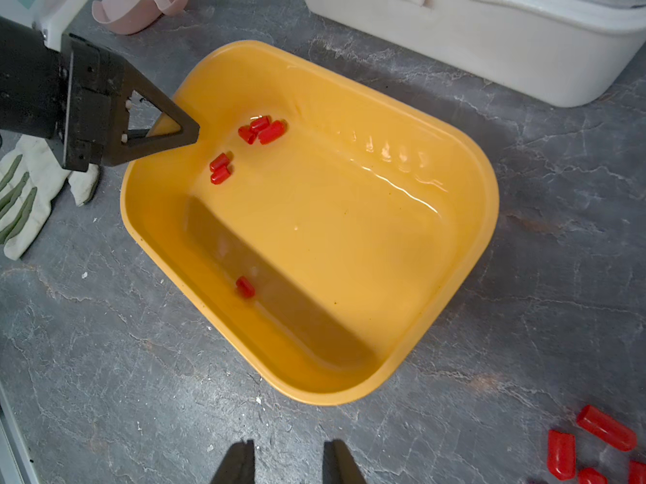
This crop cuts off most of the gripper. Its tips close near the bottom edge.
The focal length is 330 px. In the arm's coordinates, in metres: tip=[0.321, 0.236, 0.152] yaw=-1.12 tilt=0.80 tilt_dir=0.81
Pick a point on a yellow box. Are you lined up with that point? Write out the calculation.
Yellow box: pixel (350, 214)
Where the gripper would land if lowered vertically: (360, 416)
Gap right in the image: about 0.002 m
Gap up in the image: about 0.137 m
Image right, in the arm's axes = (cos(yaw), sin(yaw)) = (cos(-1.12), sin(-1.12)) = (0.436, -0.900)
Image up, in the arm's axes = (-sin(yaw), cos(yaw)) = (0.900, 0.436)
Move = gap right * image right + gap up * image up = 0.002 * (0.436, -0.900) + 0.137 * (0.900, 0.436) = (0.124, 0.058) m
Target = tip + move = (0.321, 0.236) + (0.124, 0.058) = (0.445, 0.294) m
Length of the move = sqrt(0.124^2 + 0.058^2) = 0.137 m
Lined up (within 0.02 m)? 0.137 >= 0.02, so no
